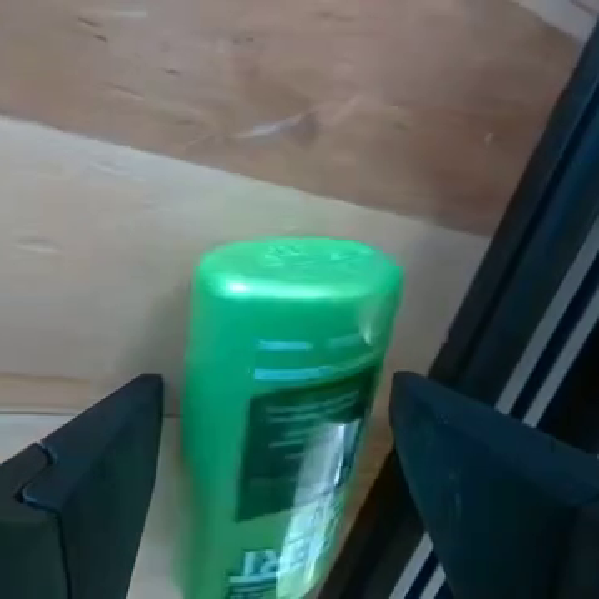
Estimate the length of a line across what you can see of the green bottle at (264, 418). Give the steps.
True size ≈ 3.5 cm
Opposite edges: (181, 411), (362, 427)
Apparent size = √((362 − 181)² + (427 − 411)²) = 182 px
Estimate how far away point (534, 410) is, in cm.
13.1
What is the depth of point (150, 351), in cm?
10.8
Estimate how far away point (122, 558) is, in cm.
7.9
